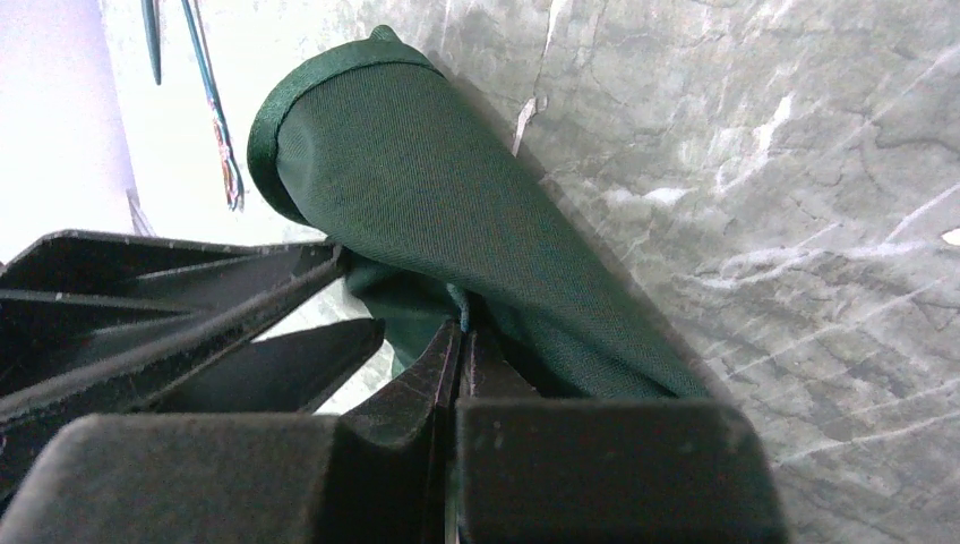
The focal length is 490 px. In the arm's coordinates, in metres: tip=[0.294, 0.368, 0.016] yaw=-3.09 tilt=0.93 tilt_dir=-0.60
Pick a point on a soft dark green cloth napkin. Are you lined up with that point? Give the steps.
Soft dark green cloth napkin: pixel (378, 161)
Where the gripper would land, going straight down: (489, 323)
Error right in the picture ≈ -0.008 m
Error up in the picture ≈ 0.051 m
Picture right, in the arm's axes = (cos(yaw), sin(yaw)) = (cos(-3.09), sin(-3.09)) = (-0.999, -0.052)
Picture up, in the arm's axes = (-sin(yaw), cos(yaw)) = (0.052, -0.999)
Move = error right × picture right + error up × picture up = -0.008 × (-0.999, -0.052) + 0.051 × (0.052, -0.999) = (0.011, -0.051) m
Goal = tip + move = (0.294, 0.368) + (0.011, -0.051) = (0.305, 0.317) m
Distance to move = √(0.011² + (-0.051)²) = 0.052 m
Lined up (within 0.02 m)? 0.052 ≥ 0.02, so no
